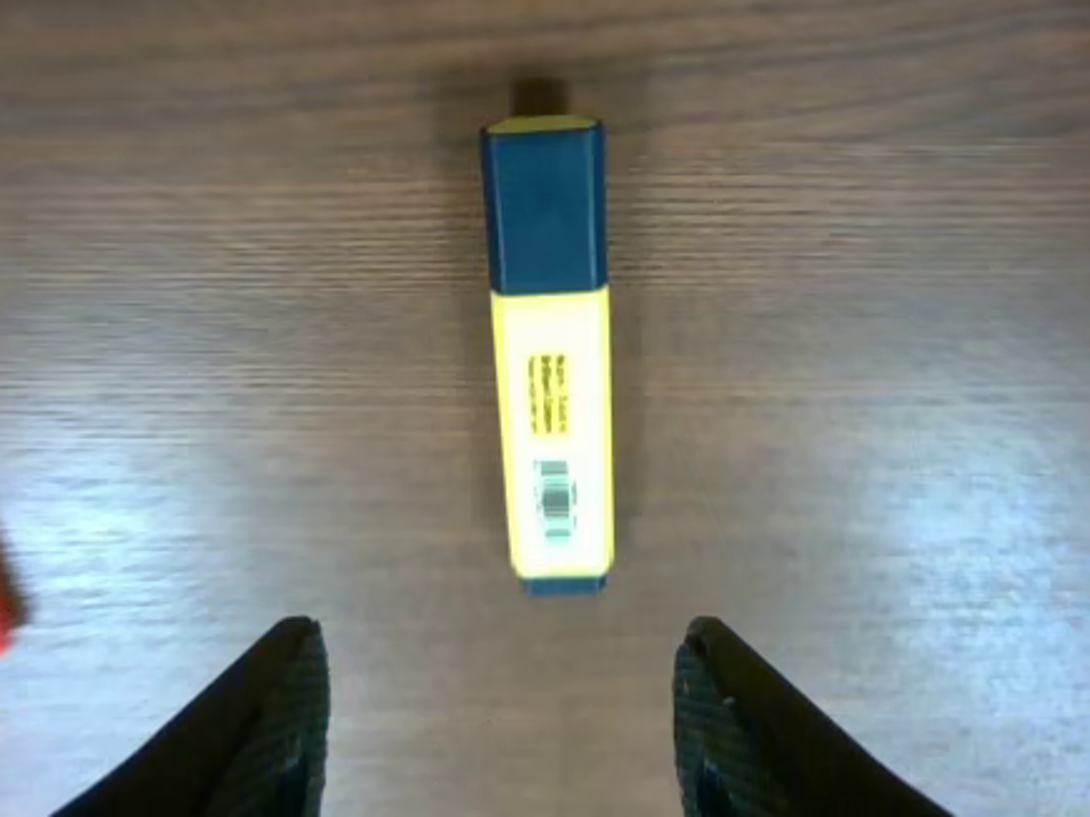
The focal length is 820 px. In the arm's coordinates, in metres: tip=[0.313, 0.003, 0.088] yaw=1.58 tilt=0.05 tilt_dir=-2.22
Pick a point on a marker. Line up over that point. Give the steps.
Marker: at (539, 149)
Spot straight below the gripper: (523, 359)
Offset right in the picture: about 0.002 m
Offset up in the picture: about 0.044 m
Picture right, in the arm's axes = (cos(yaw), sin(yaw)) = (cos(1.58), sin(1.58)) = (-0.009, 1.000)
Picture up, in the arm's axes = (-sin(yaw), cos(yaw)) = (-1.000, -0.009)
Move = offset right * picture right + offset up * picture up = 0.002 * (-0.009, 1.000) + 0.044 * (-1.000, -0.009) = (-0.044, 0.002) m
New position = tip + move = (0.313, 0.003) + (-0.044, 0.002) = (0.269, 0.005) m
Length of the move = sqrt((-0.044)^2 + 0.002^2) = 0.044 m
Lined up before moving (within 0.02 m)? 0.044 >= 0.02, so no
